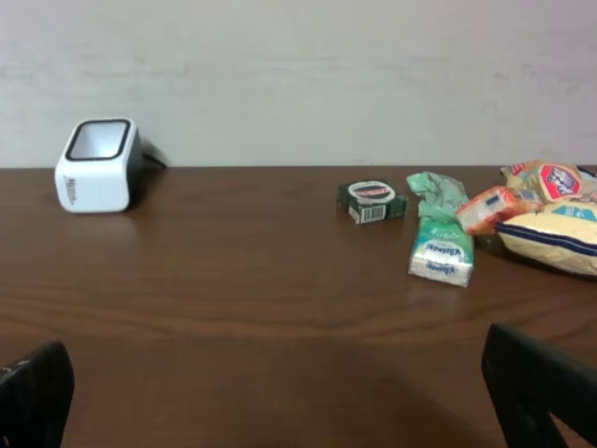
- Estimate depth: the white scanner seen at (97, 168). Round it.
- 0.46 metres
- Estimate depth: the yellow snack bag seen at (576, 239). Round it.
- 0.36 metres
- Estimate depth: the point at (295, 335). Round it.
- 0.33 metres
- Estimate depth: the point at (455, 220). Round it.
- 0.42 metres
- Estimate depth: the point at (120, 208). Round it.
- 0.48 metres
